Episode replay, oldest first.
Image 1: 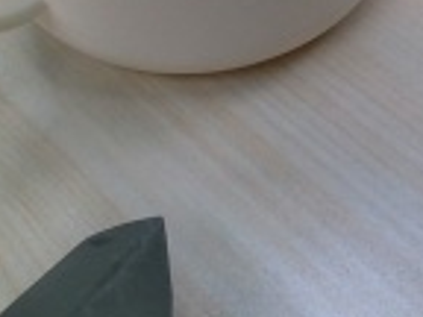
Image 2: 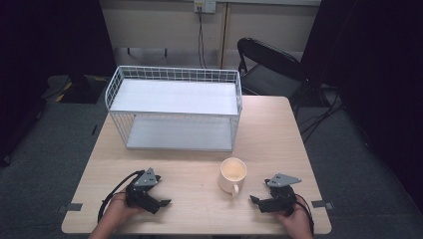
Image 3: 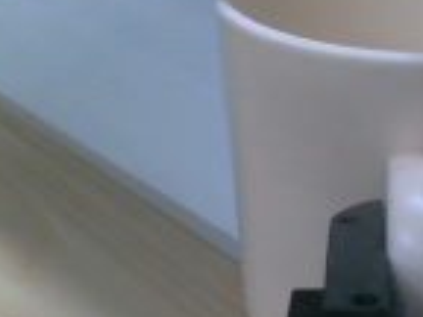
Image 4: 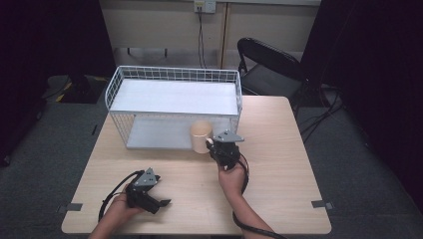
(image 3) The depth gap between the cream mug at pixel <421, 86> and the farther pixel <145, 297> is 132 mm.
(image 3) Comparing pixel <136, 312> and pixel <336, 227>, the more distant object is pixel <136, 312>.
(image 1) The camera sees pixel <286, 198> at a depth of 117 mm.
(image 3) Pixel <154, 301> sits 219 mm from the camera.
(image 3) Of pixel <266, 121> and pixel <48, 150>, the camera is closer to pixel <266, 121>.
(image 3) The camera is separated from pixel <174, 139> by 259 mm.
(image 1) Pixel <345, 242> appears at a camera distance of 109 mm.
